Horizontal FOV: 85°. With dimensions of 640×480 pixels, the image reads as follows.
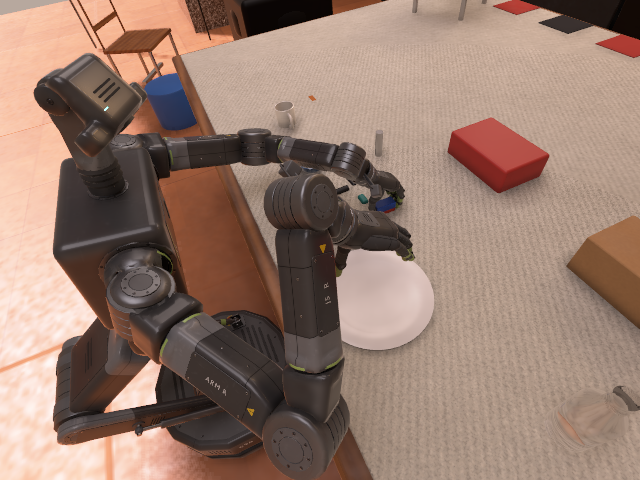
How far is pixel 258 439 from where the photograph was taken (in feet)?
3.98

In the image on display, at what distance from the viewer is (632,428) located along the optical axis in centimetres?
62.0

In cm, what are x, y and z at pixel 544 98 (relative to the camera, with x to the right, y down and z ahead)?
(84.4, -53.2, 131.5)

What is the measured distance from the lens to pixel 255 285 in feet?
6.06

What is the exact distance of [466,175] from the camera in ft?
3.55

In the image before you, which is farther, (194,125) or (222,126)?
(194,125)

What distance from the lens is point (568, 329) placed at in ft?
2.44

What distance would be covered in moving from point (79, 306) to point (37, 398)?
1.527 feet

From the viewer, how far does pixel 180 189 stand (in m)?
2.42

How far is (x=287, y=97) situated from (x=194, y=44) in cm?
342.4

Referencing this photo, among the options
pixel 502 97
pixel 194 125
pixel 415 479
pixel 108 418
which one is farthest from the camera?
pixel 194 125

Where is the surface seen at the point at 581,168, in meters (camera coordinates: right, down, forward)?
(0.788, -0.215, 1.055)

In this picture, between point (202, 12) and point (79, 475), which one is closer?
point (79, 475)

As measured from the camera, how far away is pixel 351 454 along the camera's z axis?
64.4 cm

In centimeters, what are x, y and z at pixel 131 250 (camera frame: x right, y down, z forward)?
(-31.4, 1.7, 58.2)

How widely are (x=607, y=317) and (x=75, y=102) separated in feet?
3.46

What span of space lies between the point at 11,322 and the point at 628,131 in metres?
2.83

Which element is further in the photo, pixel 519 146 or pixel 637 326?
pixel 519 146

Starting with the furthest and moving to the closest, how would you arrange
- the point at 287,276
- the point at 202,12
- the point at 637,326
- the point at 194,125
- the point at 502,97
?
the point at 202,12 → the point at 194,125 → the point at 502,97 → the point at 637,326 → the point at 287,276

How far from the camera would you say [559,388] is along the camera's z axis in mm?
672

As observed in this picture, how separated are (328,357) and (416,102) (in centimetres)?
123.2

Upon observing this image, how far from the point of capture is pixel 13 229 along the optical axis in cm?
231.5

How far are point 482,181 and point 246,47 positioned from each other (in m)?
1.50
